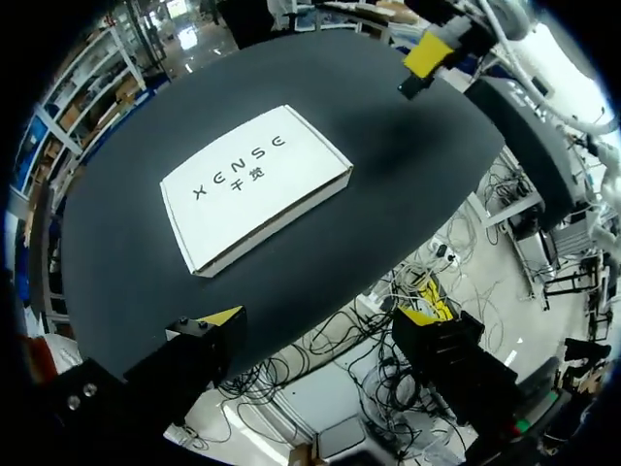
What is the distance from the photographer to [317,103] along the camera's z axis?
292 millimetres

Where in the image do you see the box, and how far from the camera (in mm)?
[257, 184], 198 mm

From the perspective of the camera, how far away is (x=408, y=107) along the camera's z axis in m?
0.305

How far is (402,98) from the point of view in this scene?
313mm

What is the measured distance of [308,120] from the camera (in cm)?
27.8

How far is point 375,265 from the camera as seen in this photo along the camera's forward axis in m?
0.221

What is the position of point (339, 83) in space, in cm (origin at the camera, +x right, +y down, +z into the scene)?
(3.9, -30.6, 31.4)

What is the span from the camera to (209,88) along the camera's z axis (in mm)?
314

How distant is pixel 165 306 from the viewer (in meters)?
0.197

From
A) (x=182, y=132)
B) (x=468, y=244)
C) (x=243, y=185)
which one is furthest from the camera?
(x=468, y=244)

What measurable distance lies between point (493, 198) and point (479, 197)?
18.6 cm

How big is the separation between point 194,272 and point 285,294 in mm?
98

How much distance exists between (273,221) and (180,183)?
128 millimetres

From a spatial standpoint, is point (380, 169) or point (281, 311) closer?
point (281, 311)

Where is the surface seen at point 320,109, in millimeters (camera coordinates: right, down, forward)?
(2, -215, 288)

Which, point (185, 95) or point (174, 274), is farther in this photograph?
point (185, 95)

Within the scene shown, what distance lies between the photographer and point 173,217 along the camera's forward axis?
18.3 cm

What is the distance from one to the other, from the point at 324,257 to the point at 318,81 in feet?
1.139
